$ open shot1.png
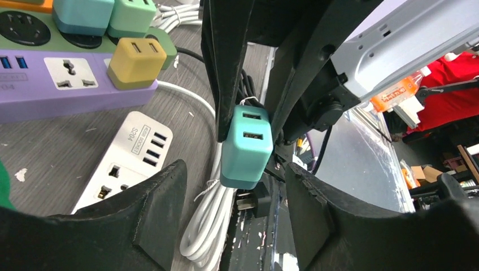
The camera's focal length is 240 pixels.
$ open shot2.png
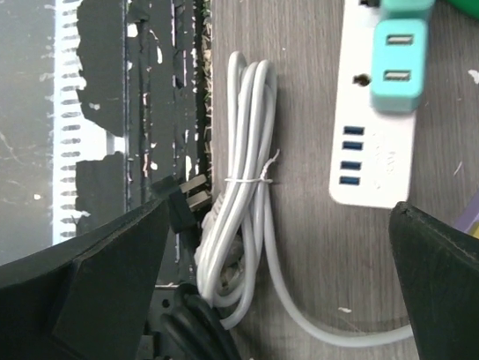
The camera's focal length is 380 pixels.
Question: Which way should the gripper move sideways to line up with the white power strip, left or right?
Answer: right

